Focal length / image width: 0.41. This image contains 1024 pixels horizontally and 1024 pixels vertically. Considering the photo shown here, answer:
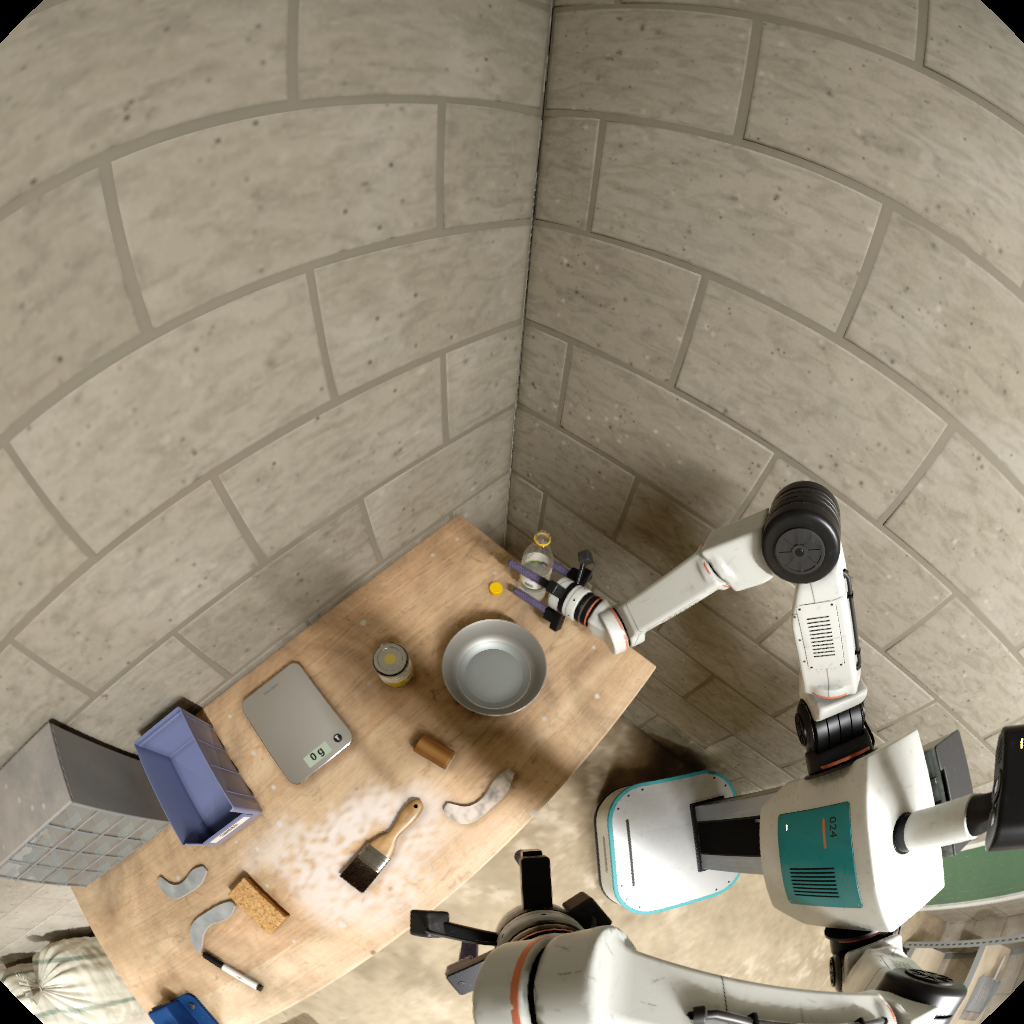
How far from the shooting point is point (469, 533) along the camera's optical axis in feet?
3.44

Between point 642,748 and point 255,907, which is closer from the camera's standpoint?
point 255,907

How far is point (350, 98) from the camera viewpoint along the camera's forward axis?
305mm

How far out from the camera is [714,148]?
386mm

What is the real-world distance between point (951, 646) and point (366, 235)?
1233 mm

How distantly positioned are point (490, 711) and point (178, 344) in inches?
30.68

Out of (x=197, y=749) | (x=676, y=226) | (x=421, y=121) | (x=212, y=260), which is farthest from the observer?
(x=197, y=749)

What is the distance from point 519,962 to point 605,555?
101.2 centimetres

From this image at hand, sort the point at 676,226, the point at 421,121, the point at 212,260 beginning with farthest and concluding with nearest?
the point at 676,226, the point at 421,121, the point at 212,260

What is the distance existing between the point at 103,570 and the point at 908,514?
1233 mm

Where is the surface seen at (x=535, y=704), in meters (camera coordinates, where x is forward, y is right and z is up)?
(0.776, 0.047, -0.385)

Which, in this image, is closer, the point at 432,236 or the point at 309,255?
the point at 309,255

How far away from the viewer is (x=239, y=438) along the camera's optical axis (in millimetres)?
501

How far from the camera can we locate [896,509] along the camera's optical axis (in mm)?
477

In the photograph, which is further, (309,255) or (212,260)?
(309,255)

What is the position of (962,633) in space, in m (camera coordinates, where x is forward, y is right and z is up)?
(0.429, 0.844, -0.228)

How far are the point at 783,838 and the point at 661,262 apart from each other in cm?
101.0

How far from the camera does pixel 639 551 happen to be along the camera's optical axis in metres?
0.99

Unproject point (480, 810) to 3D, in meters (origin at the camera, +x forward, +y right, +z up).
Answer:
(0.621, -0.057, -0.539)

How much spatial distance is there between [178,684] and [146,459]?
0.50 m

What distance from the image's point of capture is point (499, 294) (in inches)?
29.01

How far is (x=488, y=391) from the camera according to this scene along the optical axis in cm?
89.5

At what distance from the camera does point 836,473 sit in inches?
21.22
